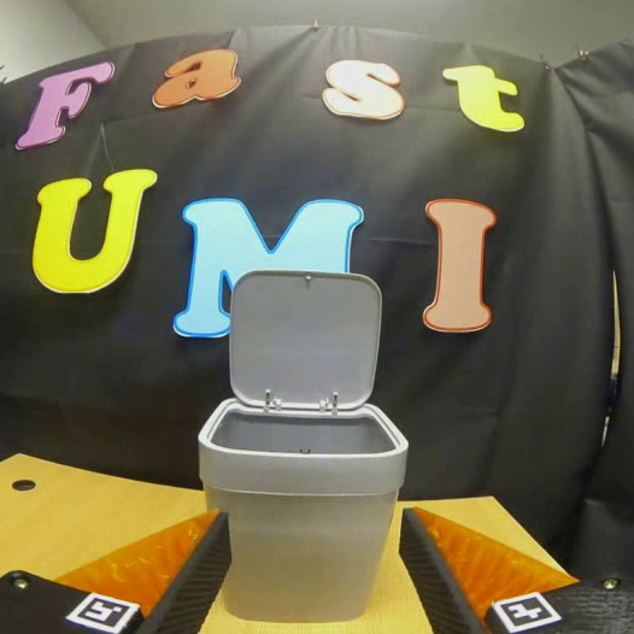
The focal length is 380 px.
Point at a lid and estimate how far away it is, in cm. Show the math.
Position in the image: (304, 341)
Endpoints: (229, 338), (378, 342)
Span in the image = sqrt((378 - 229)^2 + (342 - 338)^2) = 149 px
Real span ≈ 19.2 cm
Distance from the camera = focal length * real span / span in the image = 380 * 19.2 / 149 = 49.0 cm
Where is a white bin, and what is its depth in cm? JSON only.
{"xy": [271, 426], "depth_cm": 50.2}
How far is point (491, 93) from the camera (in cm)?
68.0
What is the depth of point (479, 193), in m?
0.709
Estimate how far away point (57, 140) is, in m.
0.644
